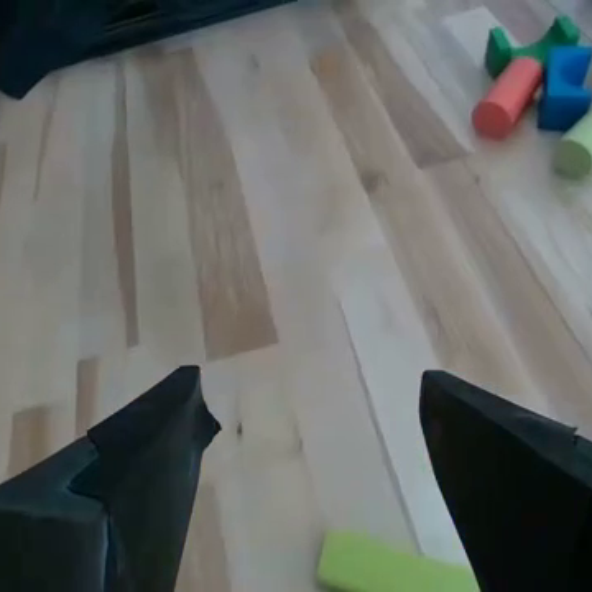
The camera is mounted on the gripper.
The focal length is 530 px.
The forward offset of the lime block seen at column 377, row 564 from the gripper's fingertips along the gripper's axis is 8.8cm.
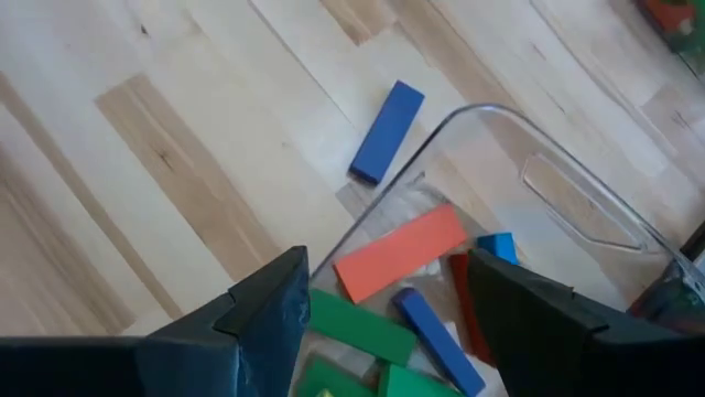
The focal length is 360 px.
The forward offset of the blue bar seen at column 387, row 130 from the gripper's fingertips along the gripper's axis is 16.2cm.
